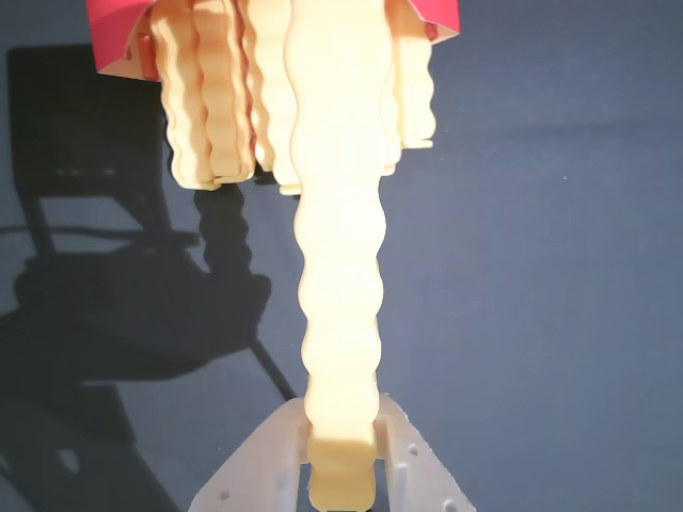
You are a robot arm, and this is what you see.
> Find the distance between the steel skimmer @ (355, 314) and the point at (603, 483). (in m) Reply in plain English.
There isn't a steel skimmer in this view.
> How far is the point at (281, 117) from me, looking through this camera (m)? Reply in plain English.
The camera's distance to the point at (281, 117) comes out to 0.112 meters.
